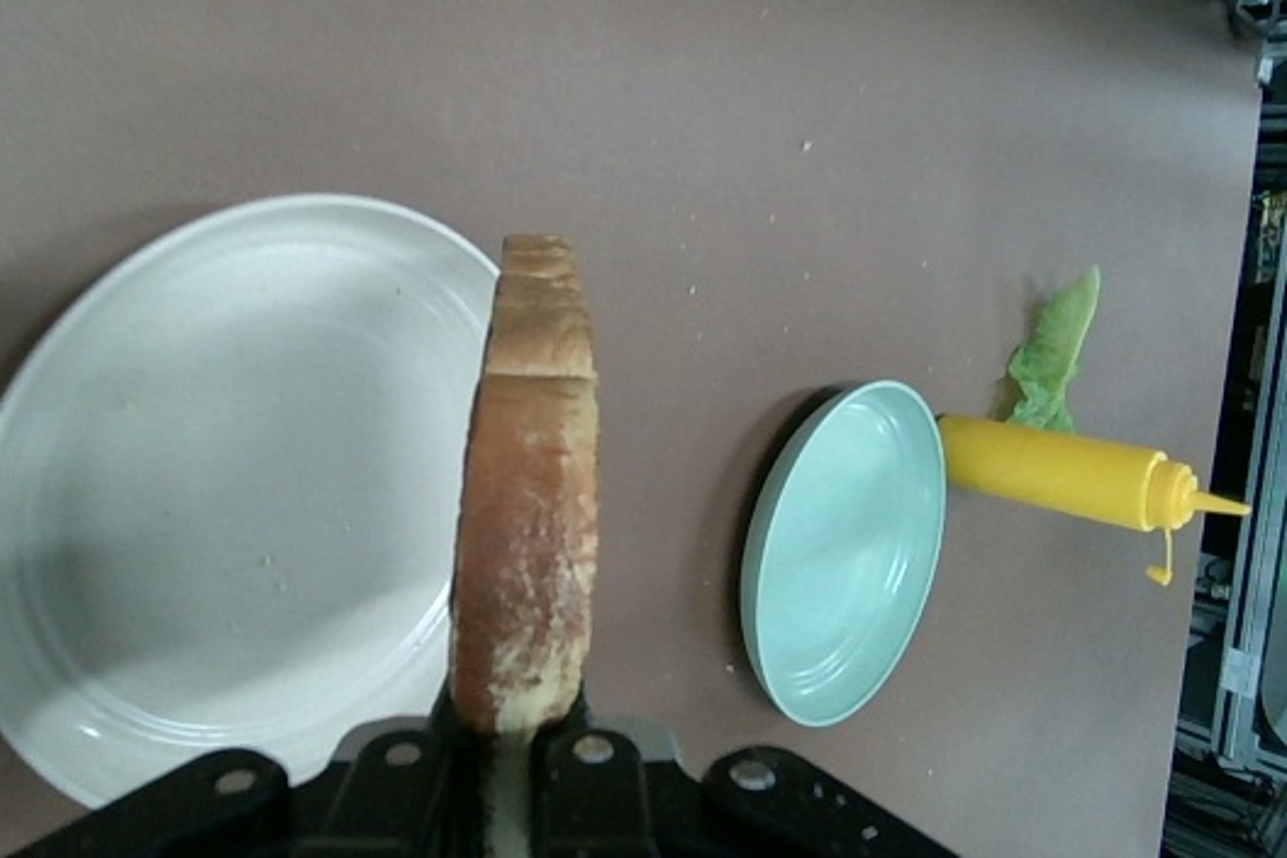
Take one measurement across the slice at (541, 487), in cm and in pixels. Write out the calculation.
Actual size ≈ 1.7 cm
Endpoints: (464, 481), (597, 492)
Apparent size = √((597 - 464)² + (492 - 481)²) = 133 px
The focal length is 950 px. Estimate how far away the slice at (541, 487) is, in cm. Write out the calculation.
Distance = focal length · actual size / apparent size = 950 · 1.7 / 133 = 12.1 cm
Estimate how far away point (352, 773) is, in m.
0.113
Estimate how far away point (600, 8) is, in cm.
39.0
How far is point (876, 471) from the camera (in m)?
0.581
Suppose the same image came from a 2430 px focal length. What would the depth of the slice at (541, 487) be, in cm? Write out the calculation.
Distance = focal length · actual size / apparent size = 2430 · 1.7 / 133 = 31.1 cm
